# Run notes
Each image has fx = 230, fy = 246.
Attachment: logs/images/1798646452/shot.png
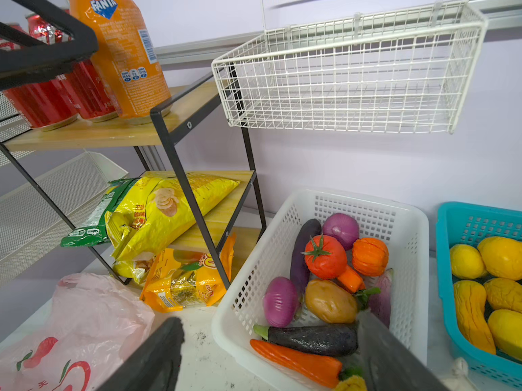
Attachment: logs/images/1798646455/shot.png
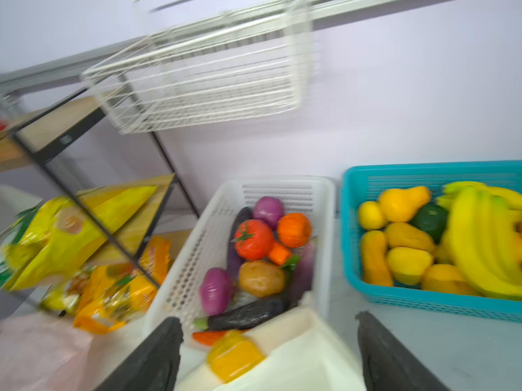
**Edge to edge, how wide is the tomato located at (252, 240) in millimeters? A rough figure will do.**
~75 mm

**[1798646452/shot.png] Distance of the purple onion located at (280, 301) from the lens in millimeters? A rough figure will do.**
~369 mm

